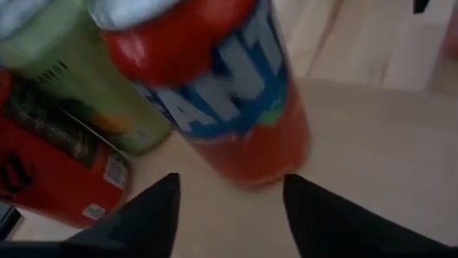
Which way, up or down in the image, would the green can near <43, 35> have to slide to end up at the red can near <12, 150>?
down
Is the red can near <12, 150> to the left of the fingers?
yes
Which direction, right or left, takes the gripper farther from the green can near <43, 35>?
right
